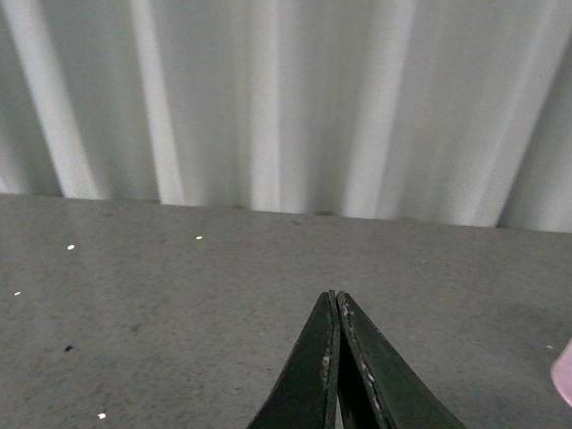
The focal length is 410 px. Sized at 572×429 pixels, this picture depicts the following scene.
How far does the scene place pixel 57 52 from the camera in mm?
534

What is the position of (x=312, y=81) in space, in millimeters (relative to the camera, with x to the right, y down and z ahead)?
(35, -176, 541)

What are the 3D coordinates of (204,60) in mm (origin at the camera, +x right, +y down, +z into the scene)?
(-110, -209, 557)

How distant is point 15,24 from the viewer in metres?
0.51

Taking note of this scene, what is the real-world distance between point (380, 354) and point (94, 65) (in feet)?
2.03

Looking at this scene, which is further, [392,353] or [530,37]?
[530,37]

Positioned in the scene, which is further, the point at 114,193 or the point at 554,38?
the point at 114,193

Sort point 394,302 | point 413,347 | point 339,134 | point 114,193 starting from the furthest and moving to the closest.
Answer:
point 114,193
point 339,134
point 394,302
point 413,347

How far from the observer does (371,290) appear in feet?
1.63

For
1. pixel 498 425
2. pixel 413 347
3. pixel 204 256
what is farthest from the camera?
pixel 204 256

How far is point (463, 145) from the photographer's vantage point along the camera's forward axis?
591 millimetres

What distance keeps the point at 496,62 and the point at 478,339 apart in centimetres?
34.5

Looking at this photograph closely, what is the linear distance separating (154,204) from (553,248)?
0.61 meters

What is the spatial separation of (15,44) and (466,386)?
2.211ft

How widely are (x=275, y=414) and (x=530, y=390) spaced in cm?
42.0

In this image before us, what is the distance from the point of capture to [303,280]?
507 mm

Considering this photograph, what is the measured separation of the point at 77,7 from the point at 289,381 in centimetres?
60.5

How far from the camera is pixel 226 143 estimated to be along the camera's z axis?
64.0cm

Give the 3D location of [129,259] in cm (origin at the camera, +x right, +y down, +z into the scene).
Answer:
(-20.4, 5.9, 53.0)

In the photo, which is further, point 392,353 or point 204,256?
point 204,256

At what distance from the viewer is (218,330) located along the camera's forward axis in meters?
0.43

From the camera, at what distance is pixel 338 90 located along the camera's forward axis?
0.57 m

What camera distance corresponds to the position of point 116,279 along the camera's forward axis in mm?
496
